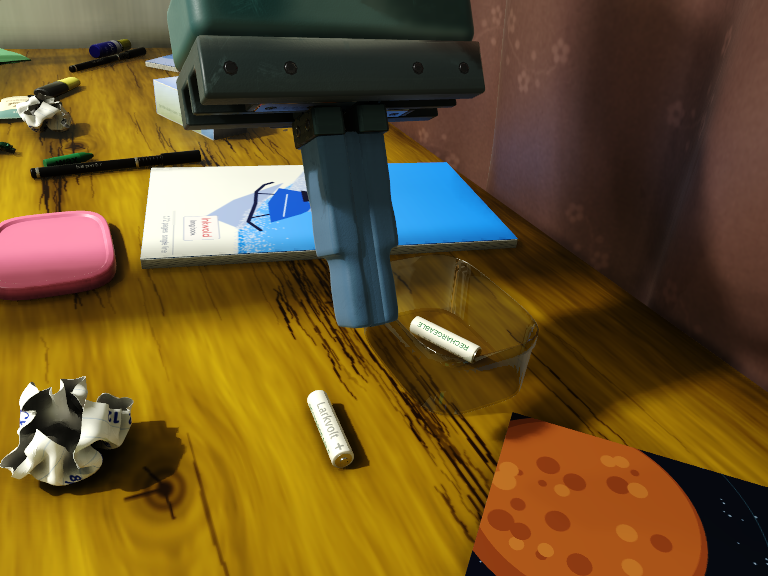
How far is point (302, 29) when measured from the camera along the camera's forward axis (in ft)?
0.724

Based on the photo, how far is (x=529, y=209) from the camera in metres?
0.533

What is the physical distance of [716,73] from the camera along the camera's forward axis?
0.379m

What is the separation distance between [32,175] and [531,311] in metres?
0.417

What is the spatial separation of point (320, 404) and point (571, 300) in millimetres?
205

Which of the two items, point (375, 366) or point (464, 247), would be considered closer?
point (375, 366)

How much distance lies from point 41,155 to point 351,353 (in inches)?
15.52

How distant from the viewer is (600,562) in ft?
0.797

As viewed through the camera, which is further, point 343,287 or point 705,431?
point 705,431

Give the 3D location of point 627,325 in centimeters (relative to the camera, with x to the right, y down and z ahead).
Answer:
(15.6, 2.4, 41.0)

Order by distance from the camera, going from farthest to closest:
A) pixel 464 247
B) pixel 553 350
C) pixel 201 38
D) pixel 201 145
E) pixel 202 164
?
1. pixel 201 145
2. pixel 202 164
3. pixel 464 247
4. pixel 553 350
5. pixel 201 38

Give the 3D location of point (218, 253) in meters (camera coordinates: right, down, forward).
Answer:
(-0.112, -0.023, 0.433)

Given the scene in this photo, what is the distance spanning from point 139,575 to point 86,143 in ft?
1.600

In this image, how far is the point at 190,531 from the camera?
25.5cm

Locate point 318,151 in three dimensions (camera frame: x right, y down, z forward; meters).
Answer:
(-0.024, -0.051, 0.238)

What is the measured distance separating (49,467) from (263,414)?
9.5 centimetres

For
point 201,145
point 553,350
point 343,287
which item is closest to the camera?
point 343,287

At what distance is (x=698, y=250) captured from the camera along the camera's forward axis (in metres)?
0.380

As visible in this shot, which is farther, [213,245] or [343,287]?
[213,245]

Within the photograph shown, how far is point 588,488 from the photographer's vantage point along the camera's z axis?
0.274 meters

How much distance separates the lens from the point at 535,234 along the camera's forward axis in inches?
20.31

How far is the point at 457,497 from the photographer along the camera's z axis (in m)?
0.280

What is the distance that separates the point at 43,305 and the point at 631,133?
1.322ft
